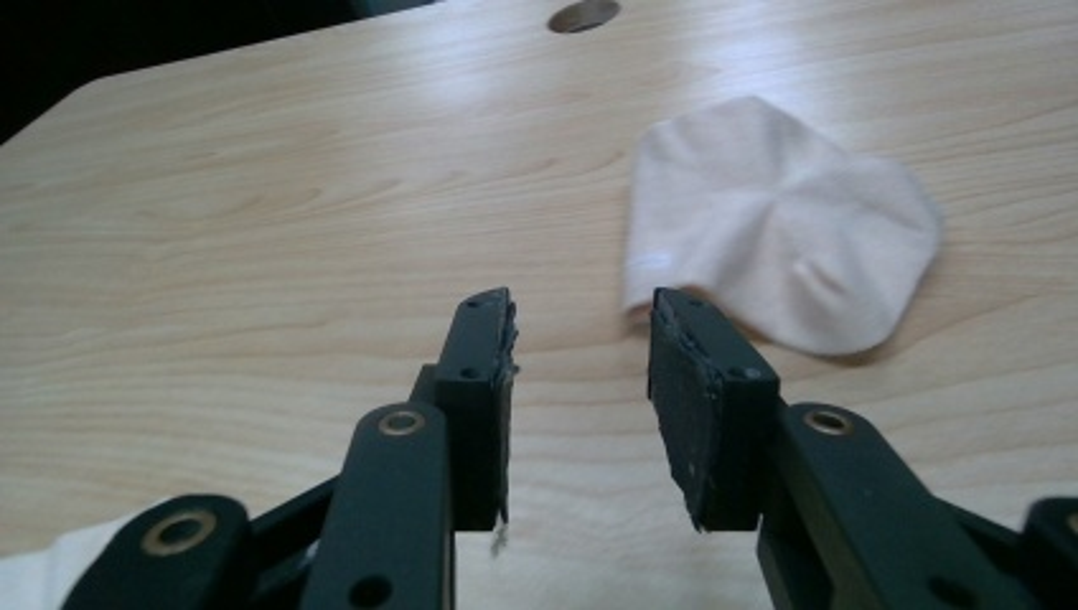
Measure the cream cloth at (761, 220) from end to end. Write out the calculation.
True span ≈ 9.6 cm
Endpoints: (633, 192), (931, 258)
Span in pixels = √((931 - 633)² + (258 - 192)²) = 305 px
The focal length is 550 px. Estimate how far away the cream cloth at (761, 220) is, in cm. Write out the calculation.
Distance from the camera = focal length · true span / span in pixels = 550 · 9.6 / 305 = 17.3 cm
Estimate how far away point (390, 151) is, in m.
0.314
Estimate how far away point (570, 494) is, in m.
0.157
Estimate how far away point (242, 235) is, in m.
0.296
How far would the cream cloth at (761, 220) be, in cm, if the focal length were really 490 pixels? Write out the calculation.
Distance from the camera = focal length · true span / span in pixels = 490 · 9.6 / 305 = 15.4 cm
